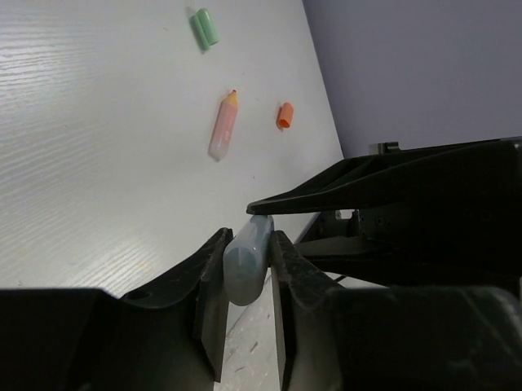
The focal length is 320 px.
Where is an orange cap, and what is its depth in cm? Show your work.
Position in the image: (285, 114)
Edge pixels: (282, 129), (288, 103)
Apparent size = sqrt((288 - 282)^2 + (129 - 103)^2) = 27 px
Real size ≈ 4.6 cm
Depth = focal length * real size / apparent size = 320 * 4.6 / 27 = 54.5 cm
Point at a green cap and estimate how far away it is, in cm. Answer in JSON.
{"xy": [205, 28], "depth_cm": 38.4}
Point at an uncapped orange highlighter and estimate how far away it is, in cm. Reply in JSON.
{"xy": [222, 125], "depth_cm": 40.2}
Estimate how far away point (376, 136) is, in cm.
77.8
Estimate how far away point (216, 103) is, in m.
0.41
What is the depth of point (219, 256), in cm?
11.5
